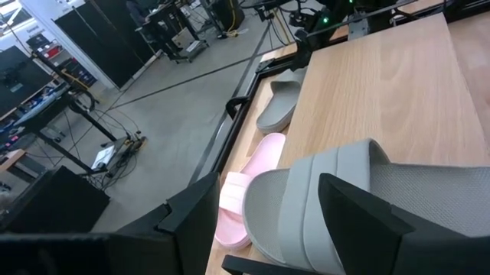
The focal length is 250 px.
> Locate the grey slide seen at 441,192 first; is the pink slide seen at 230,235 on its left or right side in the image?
left
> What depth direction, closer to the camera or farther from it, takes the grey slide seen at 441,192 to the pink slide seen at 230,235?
farther
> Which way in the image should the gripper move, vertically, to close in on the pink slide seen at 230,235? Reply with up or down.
down
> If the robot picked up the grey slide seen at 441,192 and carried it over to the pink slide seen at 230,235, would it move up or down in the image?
down
